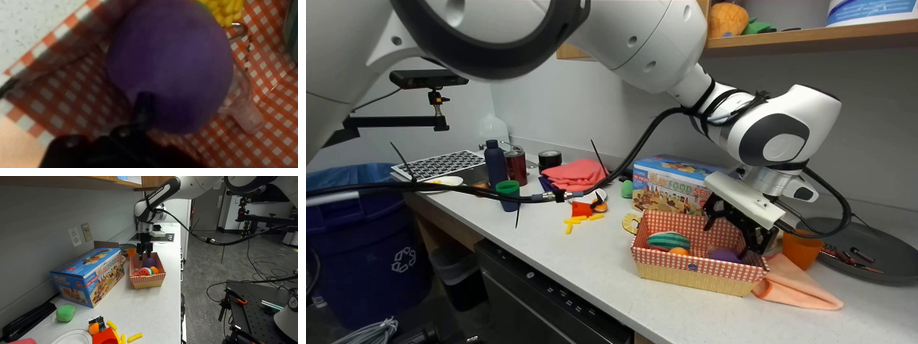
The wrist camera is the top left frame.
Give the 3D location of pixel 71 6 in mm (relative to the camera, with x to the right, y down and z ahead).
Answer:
(-52, -52, 203)

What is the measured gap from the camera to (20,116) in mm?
122

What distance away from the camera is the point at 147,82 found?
152 millimetres

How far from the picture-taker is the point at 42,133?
12.5 centimetres

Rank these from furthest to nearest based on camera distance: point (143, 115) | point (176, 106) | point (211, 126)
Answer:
point (211, 126), point (176, 106), point (143, 115)

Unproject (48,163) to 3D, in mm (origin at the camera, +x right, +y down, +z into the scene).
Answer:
(-32, 26, 102)

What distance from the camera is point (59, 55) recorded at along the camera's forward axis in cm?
13.3

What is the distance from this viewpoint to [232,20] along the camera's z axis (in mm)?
219

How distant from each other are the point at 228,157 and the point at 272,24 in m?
0.11

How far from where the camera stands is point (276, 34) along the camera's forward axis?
235 mm

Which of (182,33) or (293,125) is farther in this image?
(293,125)

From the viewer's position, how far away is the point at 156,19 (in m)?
0.15

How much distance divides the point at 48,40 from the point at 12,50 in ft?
0.37

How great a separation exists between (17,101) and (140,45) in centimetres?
6.1

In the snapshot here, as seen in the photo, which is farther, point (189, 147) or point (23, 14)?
point (189, 147)

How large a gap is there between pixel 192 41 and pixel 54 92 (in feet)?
0.23

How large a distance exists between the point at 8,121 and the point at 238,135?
0.576 feet

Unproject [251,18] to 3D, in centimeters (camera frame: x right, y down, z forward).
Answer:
(8.1, -5.1, 22.7)

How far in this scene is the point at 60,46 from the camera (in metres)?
0.12

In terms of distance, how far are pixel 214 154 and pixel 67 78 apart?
14.3cm

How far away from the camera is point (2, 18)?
20.0cm

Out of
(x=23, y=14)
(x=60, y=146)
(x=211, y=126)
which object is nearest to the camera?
(x=60, y=146)

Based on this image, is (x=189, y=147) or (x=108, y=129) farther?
(x=189, y=147)
